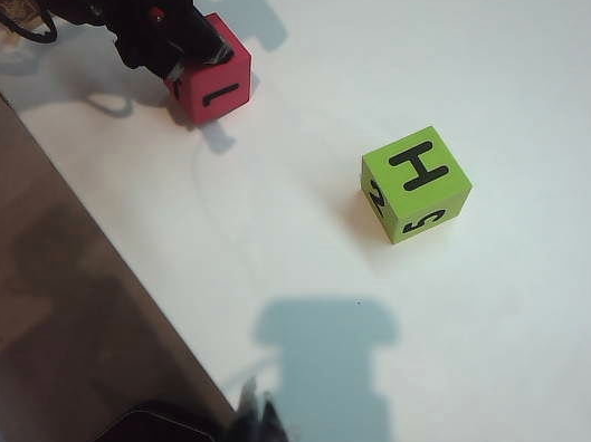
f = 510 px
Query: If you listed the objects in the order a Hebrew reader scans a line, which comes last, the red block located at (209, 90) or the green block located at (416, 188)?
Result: The red block
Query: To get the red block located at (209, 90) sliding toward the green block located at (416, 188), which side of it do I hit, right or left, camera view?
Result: Left
